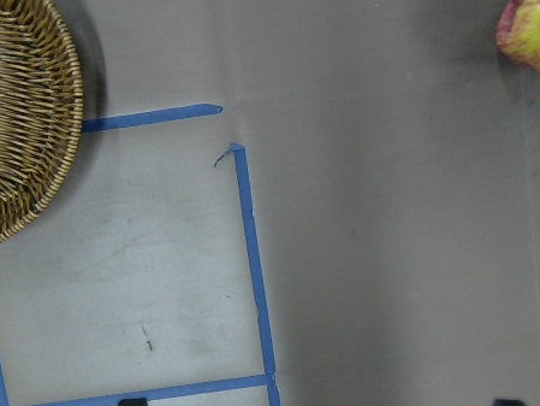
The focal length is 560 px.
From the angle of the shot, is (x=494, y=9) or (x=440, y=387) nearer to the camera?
(x=494, y=9)

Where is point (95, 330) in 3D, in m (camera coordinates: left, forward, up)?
(0.152, 0.483, -0.111)

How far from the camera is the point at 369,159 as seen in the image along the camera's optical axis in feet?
1.54

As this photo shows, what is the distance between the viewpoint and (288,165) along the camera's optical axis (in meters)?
0.47

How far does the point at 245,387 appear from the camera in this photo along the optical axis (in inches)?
19.23

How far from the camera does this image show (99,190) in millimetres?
472

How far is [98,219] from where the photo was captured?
0.47 metres

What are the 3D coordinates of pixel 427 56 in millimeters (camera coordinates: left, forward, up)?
(-128, 462, 119)

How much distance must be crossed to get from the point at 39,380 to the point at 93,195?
172 millimetres

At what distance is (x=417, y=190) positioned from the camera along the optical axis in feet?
1.55

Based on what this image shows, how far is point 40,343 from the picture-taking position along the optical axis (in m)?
0.48

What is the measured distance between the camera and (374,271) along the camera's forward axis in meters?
0.48

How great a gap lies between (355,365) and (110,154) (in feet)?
0.91

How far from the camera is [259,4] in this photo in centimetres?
45.8

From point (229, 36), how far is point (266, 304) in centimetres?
22.4

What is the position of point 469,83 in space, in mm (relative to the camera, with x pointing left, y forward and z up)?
(-163, 464, 97)

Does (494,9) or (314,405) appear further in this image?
(314,405)

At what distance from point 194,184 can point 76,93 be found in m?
0.12

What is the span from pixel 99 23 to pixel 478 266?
1.225 ft

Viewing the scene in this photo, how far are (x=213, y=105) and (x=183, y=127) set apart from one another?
31 mm
